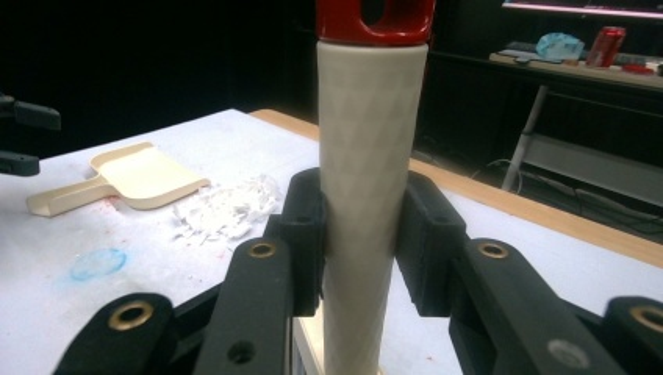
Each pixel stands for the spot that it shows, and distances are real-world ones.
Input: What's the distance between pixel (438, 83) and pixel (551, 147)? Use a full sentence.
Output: distance from pixel (438, 83) to pixel (551, 147) is roughly 0.71 meters
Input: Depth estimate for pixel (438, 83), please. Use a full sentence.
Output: The estimated depth of pixel (438, 83) from the camera is 1.96 meters.
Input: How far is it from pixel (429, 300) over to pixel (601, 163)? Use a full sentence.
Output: The distance separating pixel (429, 300) and pixel (601, 163) is roughly 1.76 meters.
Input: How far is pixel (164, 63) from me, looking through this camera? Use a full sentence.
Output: Pixel (164, 63) sits 1.25 meters from the camera.
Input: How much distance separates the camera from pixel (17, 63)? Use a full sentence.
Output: The depth of pixel (17, 63) is 0.95 meters.
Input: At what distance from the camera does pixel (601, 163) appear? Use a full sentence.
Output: From the viewpoint of this photo, pixel (601, 163) is 1.43 meters away.
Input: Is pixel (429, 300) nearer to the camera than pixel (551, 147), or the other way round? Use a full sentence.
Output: Between pixel (551, 147) and pixel (429, 300), the one closer to the camera is pixel (429, 300).
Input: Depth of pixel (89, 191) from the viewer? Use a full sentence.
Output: Pixel (89, 191) appears at a camera distance of 0.43 meters.
